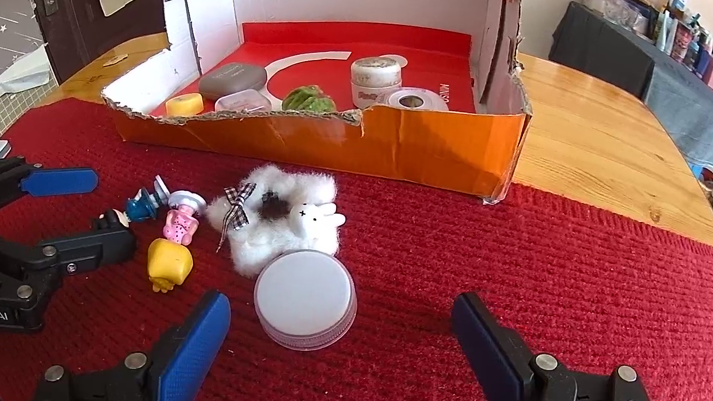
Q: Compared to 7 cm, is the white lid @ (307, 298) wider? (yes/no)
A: no
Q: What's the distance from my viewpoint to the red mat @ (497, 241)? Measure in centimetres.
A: ~13.8 cm
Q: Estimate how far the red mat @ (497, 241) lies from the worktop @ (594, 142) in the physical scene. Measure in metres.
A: ~0.174 m
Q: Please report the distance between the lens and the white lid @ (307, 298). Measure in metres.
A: ~0.107 m
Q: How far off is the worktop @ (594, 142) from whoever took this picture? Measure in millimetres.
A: ~204 mm
